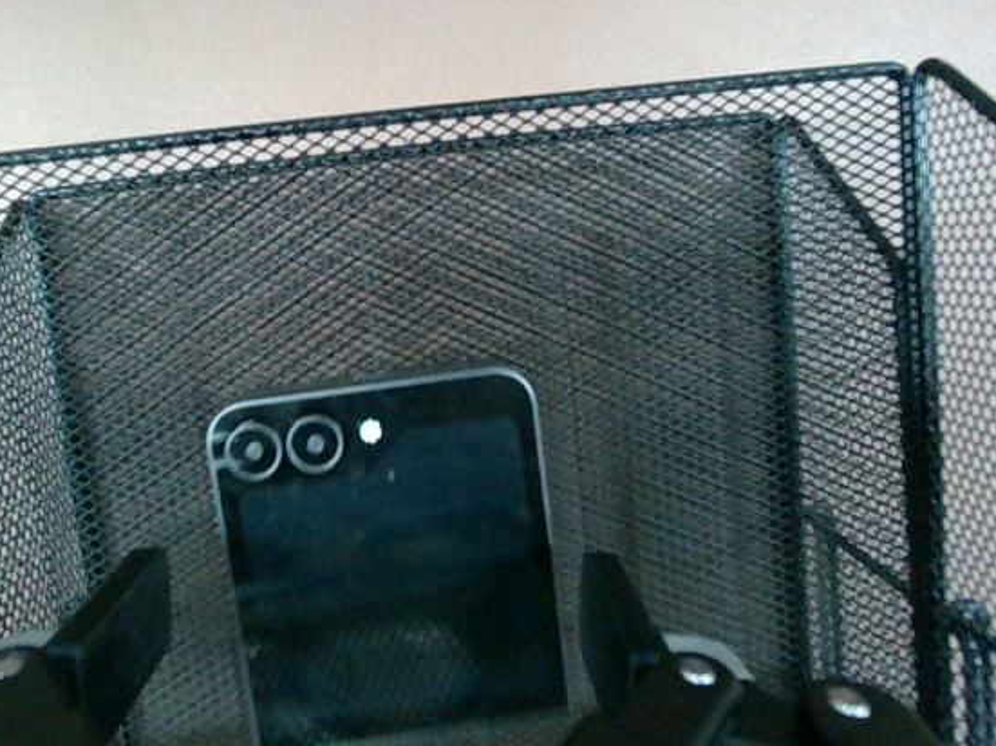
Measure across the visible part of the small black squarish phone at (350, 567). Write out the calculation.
Real size: about 6.9 cm
Edge pixels: (233, 583), (551, 541)
Size in the image = sqrt((551 - 233)^2 + (583 - 541)^2) = 321 px
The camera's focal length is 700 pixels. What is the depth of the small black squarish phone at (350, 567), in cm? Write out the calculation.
Depth = focal length * real size / size in the image = 700 * 6.9 / 321 = 15.0 cm
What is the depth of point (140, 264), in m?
0.22
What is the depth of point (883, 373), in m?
0.18
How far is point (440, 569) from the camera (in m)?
0.15
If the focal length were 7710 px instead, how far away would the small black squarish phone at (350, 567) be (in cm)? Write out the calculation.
Depth = focal length * real size / size in the image = 7710 * 6.9 / 321 = 165.7 cm
